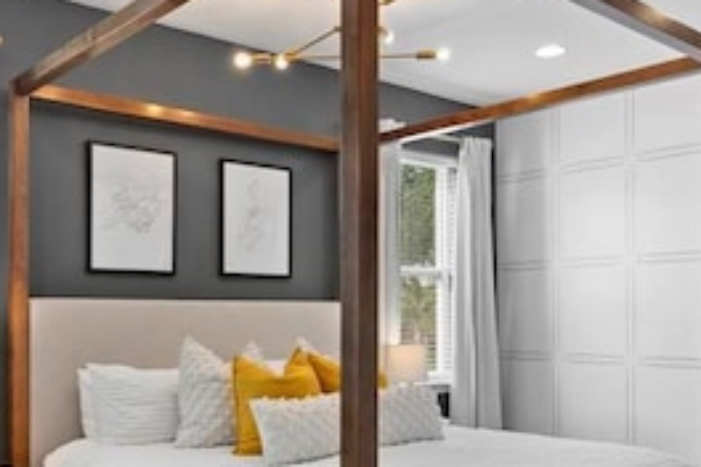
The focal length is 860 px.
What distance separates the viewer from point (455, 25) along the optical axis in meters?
4.48

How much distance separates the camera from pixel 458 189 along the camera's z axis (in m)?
5.79

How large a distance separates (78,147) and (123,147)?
226 millimetres

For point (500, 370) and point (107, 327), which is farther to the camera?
point (500, 370)

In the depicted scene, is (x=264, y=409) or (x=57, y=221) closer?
(x=264, y=409)

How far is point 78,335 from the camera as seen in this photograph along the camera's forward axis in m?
3.75

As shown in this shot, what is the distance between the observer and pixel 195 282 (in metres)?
4.39

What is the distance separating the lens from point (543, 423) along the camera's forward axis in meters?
5.64

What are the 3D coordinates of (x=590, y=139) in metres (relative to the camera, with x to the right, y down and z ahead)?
(1.47, -0.55, 5.59)

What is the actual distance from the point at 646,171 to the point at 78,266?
334 centimetres

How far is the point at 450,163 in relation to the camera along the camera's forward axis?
5.85m

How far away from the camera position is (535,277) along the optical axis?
5786mm

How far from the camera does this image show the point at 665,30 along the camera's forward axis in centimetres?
314

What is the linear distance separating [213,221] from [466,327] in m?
1.90

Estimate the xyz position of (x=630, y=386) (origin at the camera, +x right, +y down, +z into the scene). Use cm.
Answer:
(168, 94, 525)

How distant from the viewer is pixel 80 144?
158 inches

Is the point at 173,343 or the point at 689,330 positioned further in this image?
the point at 689,330

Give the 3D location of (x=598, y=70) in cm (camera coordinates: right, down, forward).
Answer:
(143, -92, 534)

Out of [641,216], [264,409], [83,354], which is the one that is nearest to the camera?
[264,409]

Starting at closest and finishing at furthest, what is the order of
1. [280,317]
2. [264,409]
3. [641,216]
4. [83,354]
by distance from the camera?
1. [264,409]
2. [83,354]
3. [280,317]
4. [641,216]

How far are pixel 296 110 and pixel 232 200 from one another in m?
0.70

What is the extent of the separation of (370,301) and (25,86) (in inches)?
90.2

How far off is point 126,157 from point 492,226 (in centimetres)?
275
